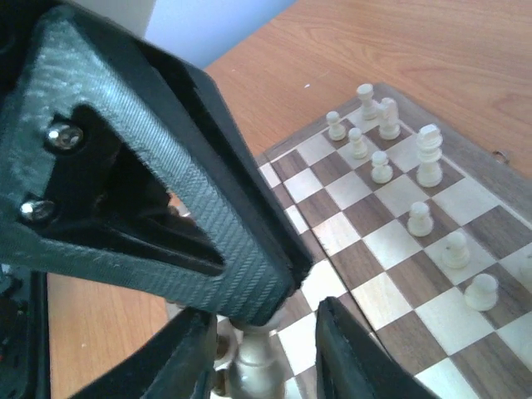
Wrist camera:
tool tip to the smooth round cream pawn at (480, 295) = 14.6cm
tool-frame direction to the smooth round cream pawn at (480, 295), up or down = down
